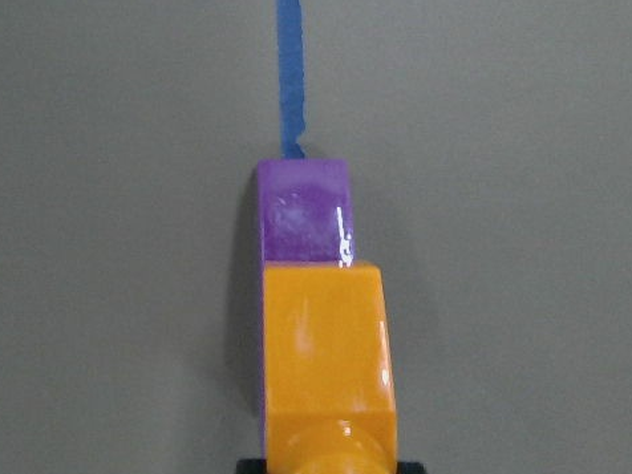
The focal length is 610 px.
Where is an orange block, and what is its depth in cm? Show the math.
Location: (329, 422)
Endpoints: (264, 373), (391, 373)
Size in pixels = 391 − 264 = 127 px
Real size ≈ 3.1 cm
Depth = focal length × real size ÷ size in pixels = 610 × 3.1 ÷ 127 = 14.9 cm
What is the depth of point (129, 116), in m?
0.23
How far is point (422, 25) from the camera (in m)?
0.24
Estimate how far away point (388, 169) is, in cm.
23.6
